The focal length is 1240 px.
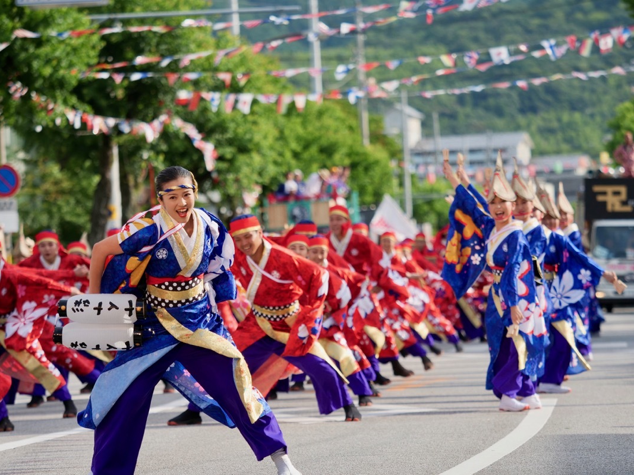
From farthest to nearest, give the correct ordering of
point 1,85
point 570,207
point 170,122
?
point 170,122 > point 1,85 > point 570,207

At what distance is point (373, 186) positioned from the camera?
66106mm

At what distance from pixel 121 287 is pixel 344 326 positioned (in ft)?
16.8

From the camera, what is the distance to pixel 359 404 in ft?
36.3

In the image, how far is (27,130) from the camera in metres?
32.0

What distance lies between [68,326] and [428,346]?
1256cm

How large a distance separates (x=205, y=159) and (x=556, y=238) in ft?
52.1

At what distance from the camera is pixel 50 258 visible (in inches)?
508

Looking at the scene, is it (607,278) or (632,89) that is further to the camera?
(632,89)

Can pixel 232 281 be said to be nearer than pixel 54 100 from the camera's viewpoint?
Yes

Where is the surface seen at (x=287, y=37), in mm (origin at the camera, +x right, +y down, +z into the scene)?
(-478, -3228, 20019)

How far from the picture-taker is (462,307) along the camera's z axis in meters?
20.6

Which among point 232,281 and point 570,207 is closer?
point 232,281

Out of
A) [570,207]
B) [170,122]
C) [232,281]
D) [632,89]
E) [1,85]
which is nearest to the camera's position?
[232,281]

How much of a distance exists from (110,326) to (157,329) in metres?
0.32

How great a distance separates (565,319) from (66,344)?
262 inches

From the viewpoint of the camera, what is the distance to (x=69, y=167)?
112ft

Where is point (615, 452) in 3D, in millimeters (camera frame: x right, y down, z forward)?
(1821, 1315, 7581)

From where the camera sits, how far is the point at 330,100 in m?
67.9

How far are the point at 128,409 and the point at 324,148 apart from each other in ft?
165

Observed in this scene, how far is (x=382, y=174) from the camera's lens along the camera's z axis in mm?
66290

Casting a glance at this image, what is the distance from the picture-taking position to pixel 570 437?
8371mm

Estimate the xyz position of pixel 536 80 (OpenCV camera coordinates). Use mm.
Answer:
(3845, -2749, 21724)
